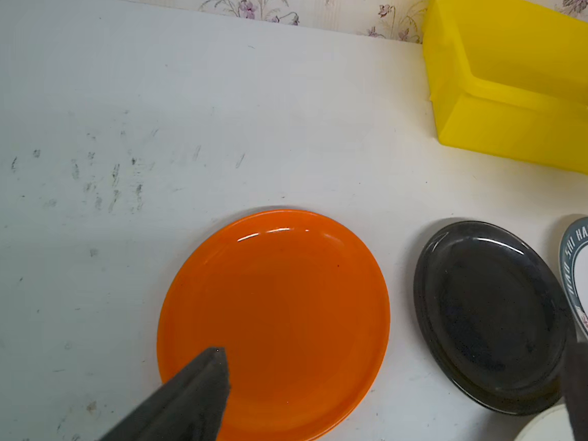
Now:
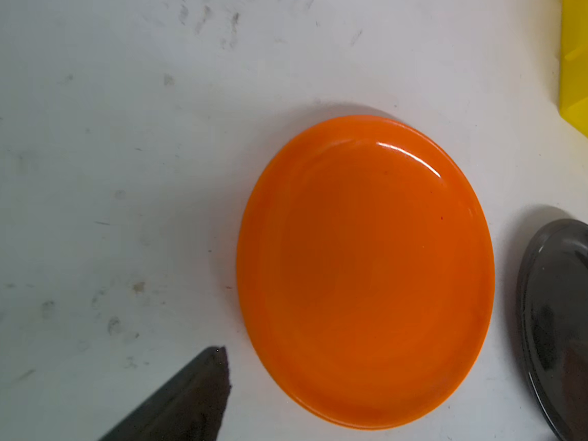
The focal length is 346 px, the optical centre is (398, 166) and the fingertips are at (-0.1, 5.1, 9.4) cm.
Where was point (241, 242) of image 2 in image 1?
[158, 345]
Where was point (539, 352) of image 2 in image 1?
[457, 343]
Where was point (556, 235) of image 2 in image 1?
[444, 240]
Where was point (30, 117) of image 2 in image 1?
out of view
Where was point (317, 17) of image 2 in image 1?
[205, 160]
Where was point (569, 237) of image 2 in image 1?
[457, 236]
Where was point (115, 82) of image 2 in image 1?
[52, 270]
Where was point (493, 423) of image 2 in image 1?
[423, 415]
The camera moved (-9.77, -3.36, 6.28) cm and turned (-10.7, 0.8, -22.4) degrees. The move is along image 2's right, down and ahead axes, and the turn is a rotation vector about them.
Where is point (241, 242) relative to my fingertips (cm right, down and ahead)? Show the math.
In image 1: (158, 345)
Lens distortion: small
Without the rotation = (158, 345) rotated by (10.7, -0.8, 22.4) degrees = (127, 174)
Shift in x = 127 − 241 = -114 px
Pixels from centre = 127 − 398 = -271 px
Depth = (focal length × move right − pixels from centre × move ahead) ÷ shift = (346 × (-9.77) − (-271) × 6.28) ÷ (-114) = (-3380.42 − (-1701.88)) ÷ (-114) = -1678.54 ÷ (-114) = 14.7 cm
Right of the camera ≈ -6.7 cm
Down from the camera ≈ 3.0 cm
From the fingertips = (right, down, depth) − fingertips = (-6.7, 3.0, 14.7) − (-0.1, 5.1, 9.4) = (-6.6, -2.1, 5.3) cm
Between the fingers? no
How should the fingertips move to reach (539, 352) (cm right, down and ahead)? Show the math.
In image 1: (457, 343)
Lens distortion: small
Without the rotation = (457, 343) rotated by (10.7, -0.8, 22.4) degrees = (393, 276)
Shift in x = 393 − 539 = -146 px
Pixels from centre = 393 − 398 = -5 px
Depth = (focal length × move right − pixels from centre × move ahead) ÷ shift = (346 × (-9.77) − (-5) × 6.28) ÷ (-146) = (-3380.42 − (-31.4)) ÷ (-146) = -3349.02 ÷ (-146) = 22.9 cm
Right of the camera ≈ 9.4 cm
Down from the camera ≈ 11.5 cm
From the fingertips = (right, down, depth) − fingertips = (9.4, 11.5, 22.9) − (-0.1, 5.1, 9.4) = (9.5, 6.4, 13.5) cm
Between the fingers? no
